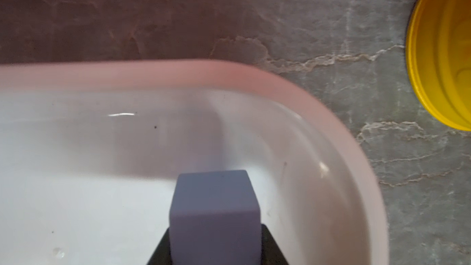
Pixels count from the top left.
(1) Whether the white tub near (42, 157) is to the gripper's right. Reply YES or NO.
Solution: NO
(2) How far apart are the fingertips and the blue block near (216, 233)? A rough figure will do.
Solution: 0.02 m
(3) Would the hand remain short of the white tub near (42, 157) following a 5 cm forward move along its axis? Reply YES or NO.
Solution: NO
